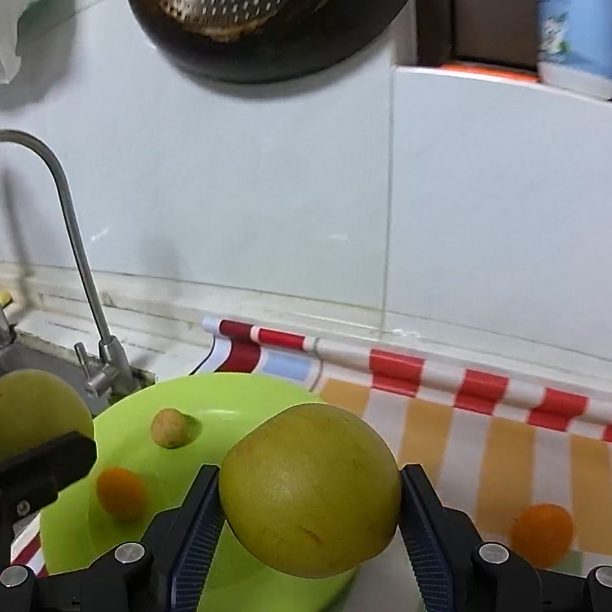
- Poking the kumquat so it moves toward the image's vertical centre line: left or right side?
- left
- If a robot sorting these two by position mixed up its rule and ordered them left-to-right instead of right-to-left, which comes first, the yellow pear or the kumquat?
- the kumquat
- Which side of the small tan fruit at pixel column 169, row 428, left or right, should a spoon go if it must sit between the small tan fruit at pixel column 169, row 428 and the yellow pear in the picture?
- right
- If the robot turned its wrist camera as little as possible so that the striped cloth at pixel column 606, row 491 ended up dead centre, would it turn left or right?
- right
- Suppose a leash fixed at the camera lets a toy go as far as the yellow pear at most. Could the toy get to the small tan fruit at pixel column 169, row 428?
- no
